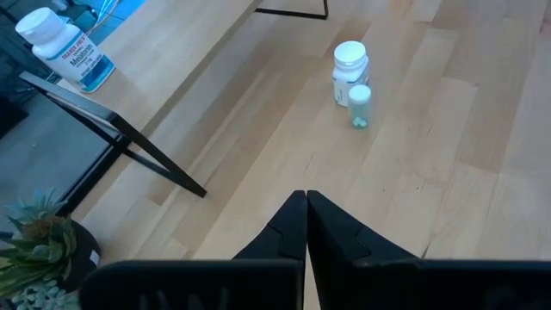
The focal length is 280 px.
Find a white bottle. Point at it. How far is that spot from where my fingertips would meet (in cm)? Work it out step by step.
Where the fingertips would meet: pixel (303, 206), depth: about 11.0 cm
White bottle: pixel (65, 50), depth: about 29.5 cm
Ahead = object depth - fingertip depth = 29.5 - 11.0 = 18.5 cm
Right of the fingertips: about -23.7 cm
Down from the fingertips: about -13.4 cm
Straight-line distance = sqrt(ahead^2 + right^2 + down^2) = sqrt(18.5^2 + (-23.7)^2 + (-13.4)^2) = 32.9 cm
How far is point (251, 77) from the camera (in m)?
0.502
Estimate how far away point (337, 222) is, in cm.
7.7
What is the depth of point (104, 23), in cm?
281.2
